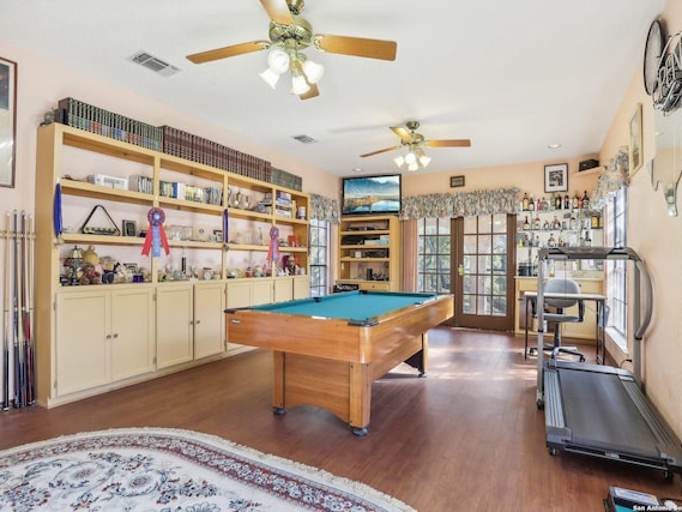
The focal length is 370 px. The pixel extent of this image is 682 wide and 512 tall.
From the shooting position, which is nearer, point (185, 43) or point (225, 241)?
point (185, 43)

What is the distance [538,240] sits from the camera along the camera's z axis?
20.0 ft

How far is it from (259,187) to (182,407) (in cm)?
323

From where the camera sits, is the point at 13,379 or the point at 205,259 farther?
the point at 205,259

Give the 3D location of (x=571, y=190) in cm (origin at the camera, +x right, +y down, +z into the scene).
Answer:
(374, -107, 582)

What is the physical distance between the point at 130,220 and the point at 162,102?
53.3 inches

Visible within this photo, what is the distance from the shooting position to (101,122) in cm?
339

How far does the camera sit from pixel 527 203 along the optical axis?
19.9ft

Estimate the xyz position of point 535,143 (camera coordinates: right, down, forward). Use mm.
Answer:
(2769, -1605, 5130)

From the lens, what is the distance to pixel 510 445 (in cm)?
236

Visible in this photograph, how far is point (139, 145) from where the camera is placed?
369 cm

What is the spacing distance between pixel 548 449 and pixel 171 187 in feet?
13.5

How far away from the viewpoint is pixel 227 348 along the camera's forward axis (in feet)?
15.1

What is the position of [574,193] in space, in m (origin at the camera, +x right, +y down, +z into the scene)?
(3.77, -1.00, 5.78)

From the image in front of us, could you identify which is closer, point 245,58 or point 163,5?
point 163,5

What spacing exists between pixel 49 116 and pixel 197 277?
6.72 feet

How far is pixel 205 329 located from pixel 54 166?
217 cm

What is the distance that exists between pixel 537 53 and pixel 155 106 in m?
3.79

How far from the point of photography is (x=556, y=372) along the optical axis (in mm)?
3241

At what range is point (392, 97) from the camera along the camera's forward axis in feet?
12.4

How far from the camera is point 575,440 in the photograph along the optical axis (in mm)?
2088

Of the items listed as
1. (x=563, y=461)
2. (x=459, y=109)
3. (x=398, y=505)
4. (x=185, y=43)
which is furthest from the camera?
(x=459, y=109)

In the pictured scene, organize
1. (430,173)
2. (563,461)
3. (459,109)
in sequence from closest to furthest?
(563,461) → (459,109) → (430,173)
